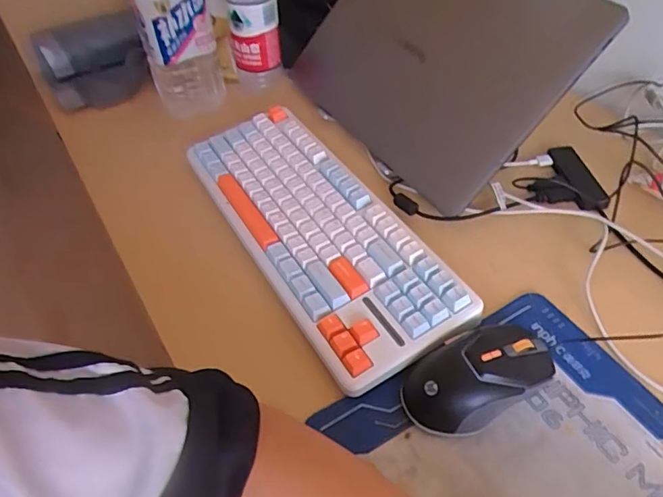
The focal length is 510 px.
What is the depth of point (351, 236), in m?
0.48
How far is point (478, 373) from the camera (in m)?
0.36
